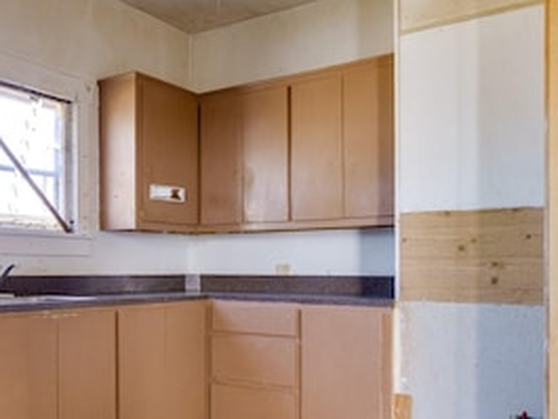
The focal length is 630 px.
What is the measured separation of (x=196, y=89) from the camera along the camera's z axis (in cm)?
490

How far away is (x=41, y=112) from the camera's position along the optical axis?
3768 millimetres

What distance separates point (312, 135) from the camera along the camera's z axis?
401cm

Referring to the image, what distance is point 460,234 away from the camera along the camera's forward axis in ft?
10.7

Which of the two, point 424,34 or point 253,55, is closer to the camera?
point 424,34

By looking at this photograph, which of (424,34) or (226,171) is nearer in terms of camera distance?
(424,34)

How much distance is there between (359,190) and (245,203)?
2.68ft

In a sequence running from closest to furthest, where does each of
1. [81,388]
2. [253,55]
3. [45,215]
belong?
[81,388] < [45,215] < [253,55]

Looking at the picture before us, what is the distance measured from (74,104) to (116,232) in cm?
86

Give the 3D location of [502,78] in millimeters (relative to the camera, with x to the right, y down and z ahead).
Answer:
(1050, -606, 3228)

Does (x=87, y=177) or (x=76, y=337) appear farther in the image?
(x=87, y=177)

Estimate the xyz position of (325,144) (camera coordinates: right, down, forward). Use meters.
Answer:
(0.26, -0.38, 3.97)

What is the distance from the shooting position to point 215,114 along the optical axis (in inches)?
174

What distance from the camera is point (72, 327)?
2978mm

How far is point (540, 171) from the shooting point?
3099mm

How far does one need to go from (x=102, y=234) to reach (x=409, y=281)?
1.96 meters

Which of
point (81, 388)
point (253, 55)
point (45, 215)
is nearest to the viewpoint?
point (81, 388)

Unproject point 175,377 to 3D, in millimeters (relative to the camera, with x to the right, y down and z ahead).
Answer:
(-620, 1005, 3593)

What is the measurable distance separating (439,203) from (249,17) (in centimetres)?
216

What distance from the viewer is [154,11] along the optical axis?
448 centimetres

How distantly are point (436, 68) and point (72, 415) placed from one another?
8.33 feet

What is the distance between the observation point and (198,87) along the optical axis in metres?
4.89

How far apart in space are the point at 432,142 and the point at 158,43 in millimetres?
2245
